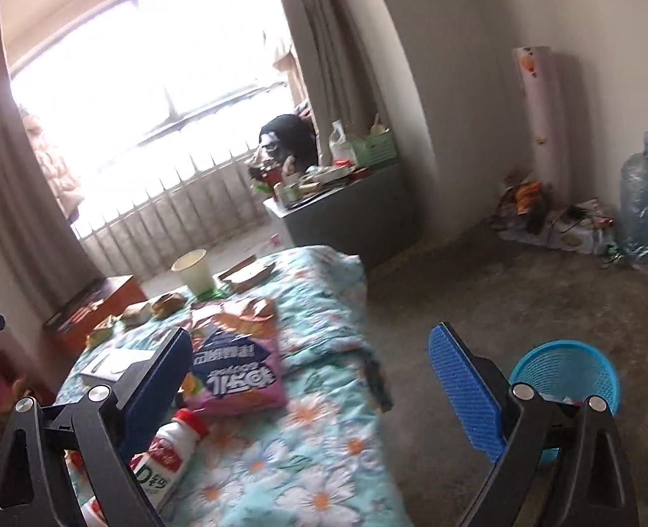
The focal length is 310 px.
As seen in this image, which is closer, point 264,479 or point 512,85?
point 264,479

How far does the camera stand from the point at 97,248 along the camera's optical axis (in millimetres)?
2124

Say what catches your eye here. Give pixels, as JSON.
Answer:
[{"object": "blue basket", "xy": [566, 373]}]

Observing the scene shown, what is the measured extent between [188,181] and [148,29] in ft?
4.790

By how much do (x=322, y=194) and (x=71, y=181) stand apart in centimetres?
181.2

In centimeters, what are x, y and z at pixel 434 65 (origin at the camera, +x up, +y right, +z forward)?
(81.7, 47.6, 102.5)

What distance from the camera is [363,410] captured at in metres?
0.289

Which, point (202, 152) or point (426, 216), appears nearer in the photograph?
point (426, 216)

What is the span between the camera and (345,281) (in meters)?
0.690

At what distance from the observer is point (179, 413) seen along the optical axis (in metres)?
0.295

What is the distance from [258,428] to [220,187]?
2.311 m

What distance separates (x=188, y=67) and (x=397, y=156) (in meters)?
1.955

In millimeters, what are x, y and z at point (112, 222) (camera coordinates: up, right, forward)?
(323, -1754, 2096)

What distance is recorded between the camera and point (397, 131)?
1.338m

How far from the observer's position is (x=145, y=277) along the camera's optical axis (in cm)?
236.5

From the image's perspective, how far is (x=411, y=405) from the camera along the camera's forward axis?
0.762m

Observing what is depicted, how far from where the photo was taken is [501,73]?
1132 mm

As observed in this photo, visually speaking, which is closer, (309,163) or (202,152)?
(309,163)
